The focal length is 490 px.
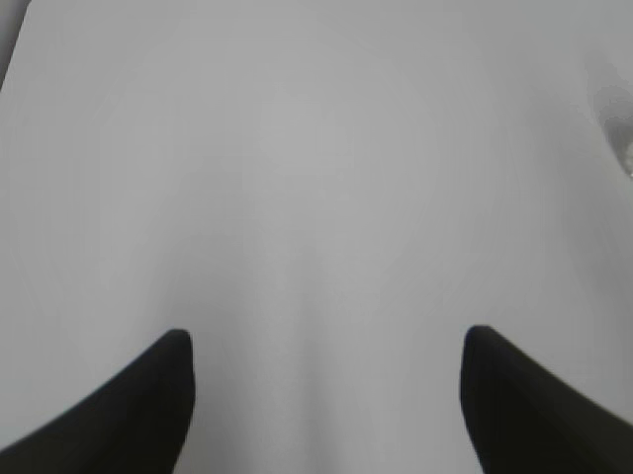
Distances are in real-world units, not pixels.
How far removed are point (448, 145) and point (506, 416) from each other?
1.405ft

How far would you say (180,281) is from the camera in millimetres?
415

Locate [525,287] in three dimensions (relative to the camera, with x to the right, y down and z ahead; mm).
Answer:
(177, 57, 414)

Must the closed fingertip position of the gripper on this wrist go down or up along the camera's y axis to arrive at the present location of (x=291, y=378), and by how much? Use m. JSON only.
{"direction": "down", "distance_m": 0.085}

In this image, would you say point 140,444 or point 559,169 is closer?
point 140,444

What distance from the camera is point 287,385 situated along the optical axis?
14.55 inches

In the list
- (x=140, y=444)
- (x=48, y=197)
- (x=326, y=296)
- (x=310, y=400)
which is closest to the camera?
(x=140, y=444)

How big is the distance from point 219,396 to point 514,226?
294 millimetres

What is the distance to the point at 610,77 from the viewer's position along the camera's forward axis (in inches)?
21.63

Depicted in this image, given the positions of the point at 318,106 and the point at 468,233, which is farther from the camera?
the point at 318,106

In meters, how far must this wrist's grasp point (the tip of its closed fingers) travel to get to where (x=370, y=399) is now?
0.266

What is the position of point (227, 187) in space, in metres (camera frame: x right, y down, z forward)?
(-0.085, -0.033, 0.468)

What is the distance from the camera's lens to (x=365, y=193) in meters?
0.465

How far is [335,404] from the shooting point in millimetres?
363

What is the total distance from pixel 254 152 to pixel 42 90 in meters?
0.253

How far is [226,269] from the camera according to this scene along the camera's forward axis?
0.421 m

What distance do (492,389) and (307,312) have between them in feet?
1.002

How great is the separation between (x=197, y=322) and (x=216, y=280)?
39mm

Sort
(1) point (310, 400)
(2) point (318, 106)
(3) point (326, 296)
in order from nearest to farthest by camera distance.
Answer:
(1) point (310, 400) → (3) point (326, 296) → (2) point (318, 106)

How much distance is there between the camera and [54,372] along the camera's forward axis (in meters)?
0.374

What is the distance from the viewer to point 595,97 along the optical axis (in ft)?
1.747

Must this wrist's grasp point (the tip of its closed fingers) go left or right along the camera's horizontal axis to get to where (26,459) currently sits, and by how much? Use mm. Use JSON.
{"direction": "left", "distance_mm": 44}

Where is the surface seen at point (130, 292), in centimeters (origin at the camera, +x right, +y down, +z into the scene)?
(-15.6, 6.0, 40.9)

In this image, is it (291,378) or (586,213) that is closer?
(291,378)

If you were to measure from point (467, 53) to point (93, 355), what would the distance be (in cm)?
49.6

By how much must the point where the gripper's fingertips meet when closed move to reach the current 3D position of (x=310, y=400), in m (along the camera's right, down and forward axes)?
(-0.008, 0.099, 0.244)

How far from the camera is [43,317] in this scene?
1.305 ft
